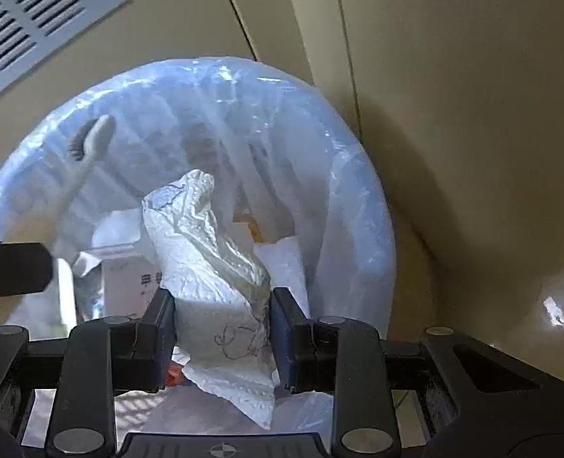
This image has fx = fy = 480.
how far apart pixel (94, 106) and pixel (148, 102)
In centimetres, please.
approximately 3.5 cm
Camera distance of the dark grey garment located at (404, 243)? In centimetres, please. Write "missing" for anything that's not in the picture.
missing
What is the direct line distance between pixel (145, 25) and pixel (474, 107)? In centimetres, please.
approximately 21.3 cm
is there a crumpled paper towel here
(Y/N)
Y
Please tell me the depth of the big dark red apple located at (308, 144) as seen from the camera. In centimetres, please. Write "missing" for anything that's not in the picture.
missing
